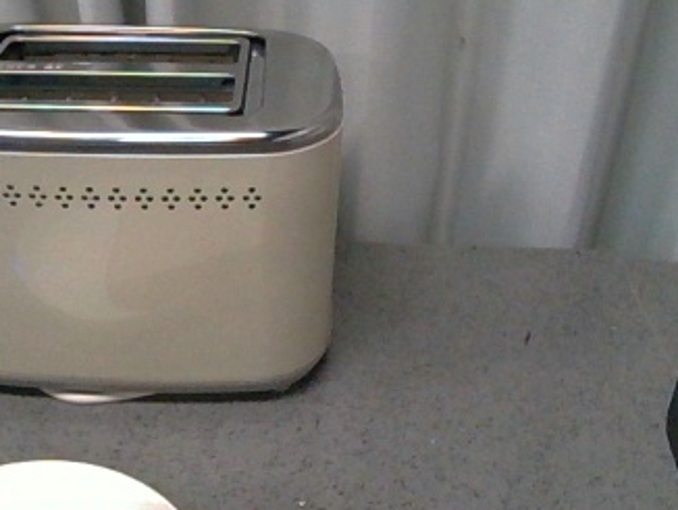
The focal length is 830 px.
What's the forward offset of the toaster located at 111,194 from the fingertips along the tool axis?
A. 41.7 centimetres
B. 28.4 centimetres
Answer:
B
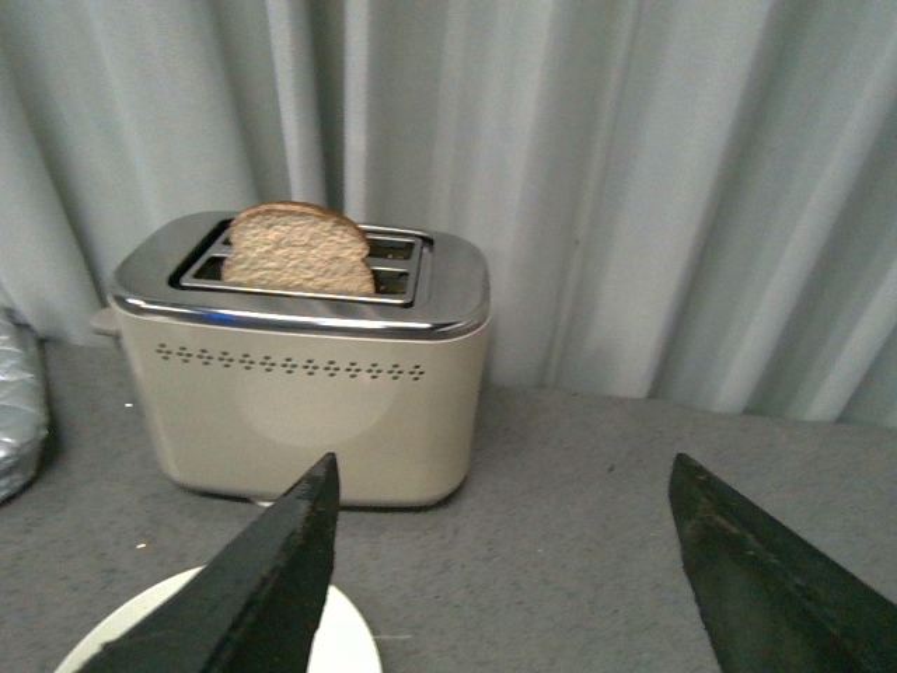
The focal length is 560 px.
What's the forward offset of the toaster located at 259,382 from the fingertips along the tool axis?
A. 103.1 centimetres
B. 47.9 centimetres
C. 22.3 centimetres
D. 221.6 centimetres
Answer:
C
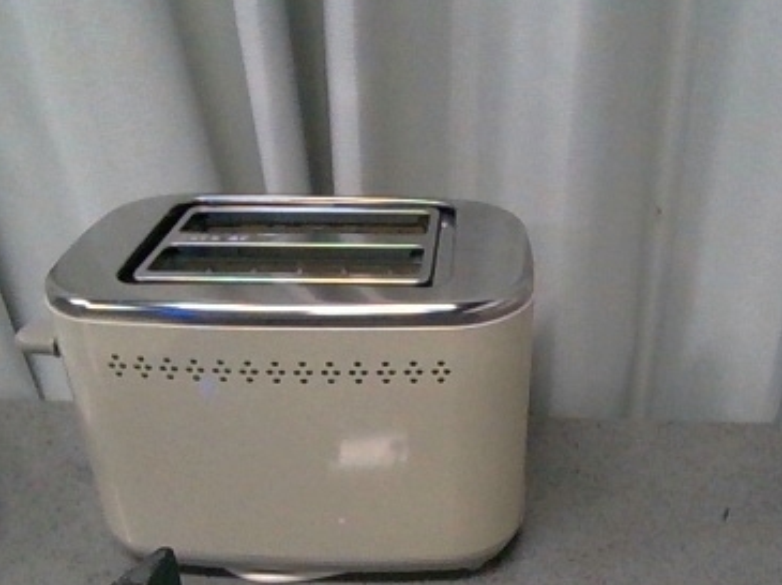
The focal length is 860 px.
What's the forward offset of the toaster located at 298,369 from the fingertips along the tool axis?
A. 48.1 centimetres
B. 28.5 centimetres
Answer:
B
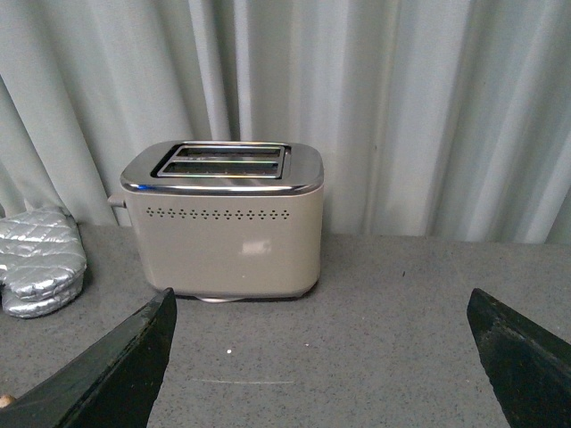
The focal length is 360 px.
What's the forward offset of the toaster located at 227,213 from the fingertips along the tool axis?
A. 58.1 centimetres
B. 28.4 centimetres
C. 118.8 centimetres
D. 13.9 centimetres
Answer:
B
